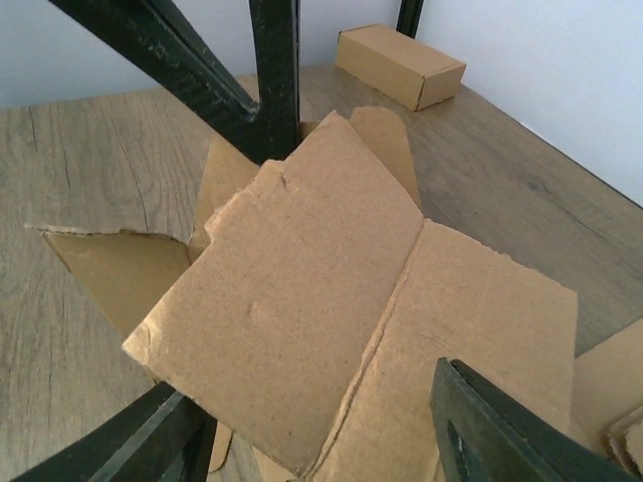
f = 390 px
**Question:** How far does the spot at pixel [602, 309] lie from the point of view of this shot?
**Answer:** 35.0 cm

**Question:** Guess how far the spot at pixel [159, 175] is from the lens.
**Answer:** 43.5 cm

**Question:** In this picture, how far from the camera is the spot at pixel [204, 284]?
**Answer:** 8.2 cm

**Question:** The spot at pixel [39, 176] farther than the spot at pixel [348, 415] by?
**Answer:** 33.6 cm

**Question:** Camera distance of the spot at pixel [53, 104]?
**Answer:** 51.9 cm

**Question:** What's the range from the camera to the spot at pixel [578, 107]?
**Answer:** 51.0 cm

**Question:** Determine the distance from the spot at pixel [39, 176] to the spot at pixel [348, 415].
**Answer:** 47.0 cm

